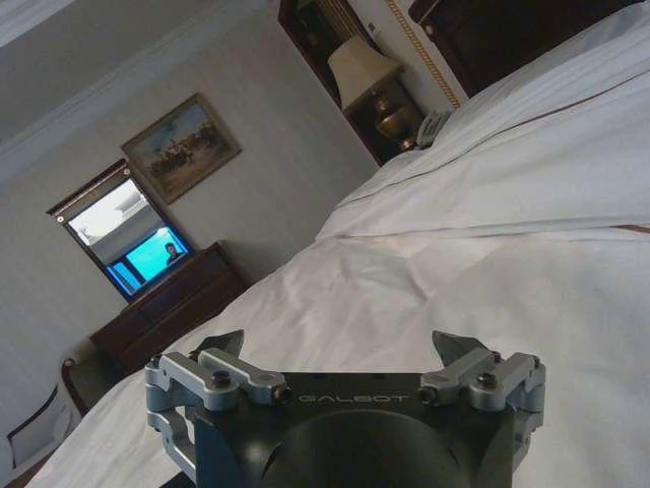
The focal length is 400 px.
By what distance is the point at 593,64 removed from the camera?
0.484 metres

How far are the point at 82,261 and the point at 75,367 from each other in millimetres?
978

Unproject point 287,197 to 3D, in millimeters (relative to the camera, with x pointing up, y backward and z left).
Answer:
(442, -3582, 291)

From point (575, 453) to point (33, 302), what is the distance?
394.8 centimetres

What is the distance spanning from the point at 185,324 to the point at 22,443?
1.722 meters

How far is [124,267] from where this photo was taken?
131.42 inches

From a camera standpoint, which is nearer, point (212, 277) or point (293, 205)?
point (212, 277)

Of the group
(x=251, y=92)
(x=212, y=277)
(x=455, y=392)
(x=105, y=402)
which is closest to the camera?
(x=455, y=392)

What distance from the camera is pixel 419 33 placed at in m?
2.006

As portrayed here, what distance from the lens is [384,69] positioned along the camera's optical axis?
7.232 feet

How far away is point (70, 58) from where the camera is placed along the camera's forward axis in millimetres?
2759

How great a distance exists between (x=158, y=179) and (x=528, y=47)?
287.7 cm

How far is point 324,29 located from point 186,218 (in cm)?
198.3

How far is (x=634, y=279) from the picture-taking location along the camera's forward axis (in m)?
0.300

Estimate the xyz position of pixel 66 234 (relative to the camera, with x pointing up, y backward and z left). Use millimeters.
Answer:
(104, -3271, 2103)

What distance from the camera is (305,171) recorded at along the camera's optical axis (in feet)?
11.808

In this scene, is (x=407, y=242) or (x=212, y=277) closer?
(x=407, y=242)

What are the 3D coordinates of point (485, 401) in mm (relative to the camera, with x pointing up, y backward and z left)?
(-47, -120, -50)

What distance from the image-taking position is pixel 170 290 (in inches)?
116.29

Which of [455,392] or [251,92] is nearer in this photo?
[455,392]

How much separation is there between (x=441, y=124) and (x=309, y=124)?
1796 millimetres

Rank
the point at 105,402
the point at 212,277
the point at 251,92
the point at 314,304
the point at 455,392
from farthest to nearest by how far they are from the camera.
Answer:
the point at 251,92, the point at 212,277, the point at 105,402, the point at 314,304, the point at 455,392

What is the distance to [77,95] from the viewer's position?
3.174 meters
